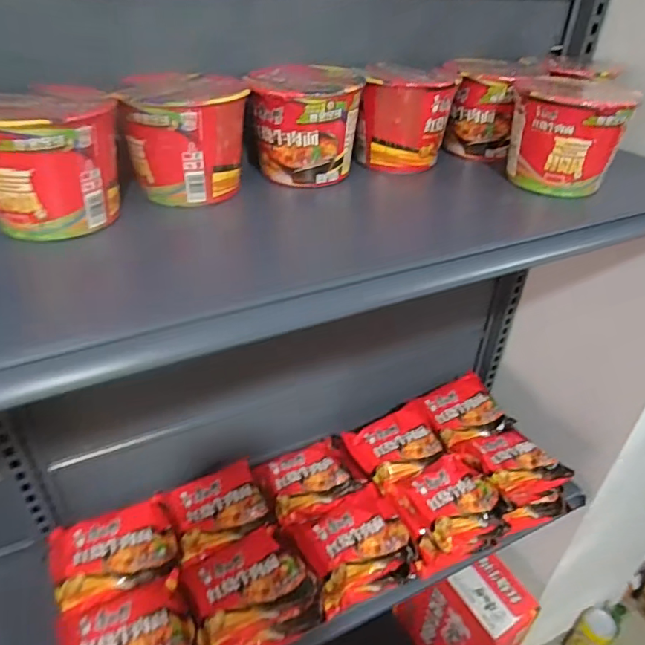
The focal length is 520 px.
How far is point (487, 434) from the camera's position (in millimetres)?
947

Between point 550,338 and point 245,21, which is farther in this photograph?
point 550,338

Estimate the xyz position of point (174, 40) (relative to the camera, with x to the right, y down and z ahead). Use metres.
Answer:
(-0.178, -0.339, 0.629)

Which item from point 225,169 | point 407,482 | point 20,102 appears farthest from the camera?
point 407,482

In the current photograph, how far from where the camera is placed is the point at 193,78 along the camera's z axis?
1.810ft

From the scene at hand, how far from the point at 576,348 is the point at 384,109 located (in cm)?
61.0

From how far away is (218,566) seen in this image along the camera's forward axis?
74.6 cm

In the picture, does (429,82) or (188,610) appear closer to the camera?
(429,82)

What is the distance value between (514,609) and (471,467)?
0.45 meters

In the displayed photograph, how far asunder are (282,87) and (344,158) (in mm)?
103

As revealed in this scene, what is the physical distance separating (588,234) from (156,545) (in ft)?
2.35

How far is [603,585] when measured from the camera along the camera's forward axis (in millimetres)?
1540

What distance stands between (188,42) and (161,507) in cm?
66.3

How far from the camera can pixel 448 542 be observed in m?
0.76

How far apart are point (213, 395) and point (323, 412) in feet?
0.77

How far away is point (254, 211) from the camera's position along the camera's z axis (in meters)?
0.60

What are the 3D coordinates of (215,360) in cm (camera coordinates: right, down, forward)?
(-20.7, 7.3, 101.6)

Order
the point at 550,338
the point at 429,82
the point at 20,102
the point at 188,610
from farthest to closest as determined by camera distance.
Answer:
the point at 550,338 → the point at 188,610 → the point at 429,82 → the point at 20,102

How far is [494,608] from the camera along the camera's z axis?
107.7cm

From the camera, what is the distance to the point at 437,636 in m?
1.24

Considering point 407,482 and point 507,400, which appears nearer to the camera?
point 407,482

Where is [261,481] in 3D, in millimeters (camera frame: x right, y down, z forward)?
(-101, 266, 876)

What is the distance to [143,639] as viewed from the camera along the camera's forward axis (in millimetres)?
653
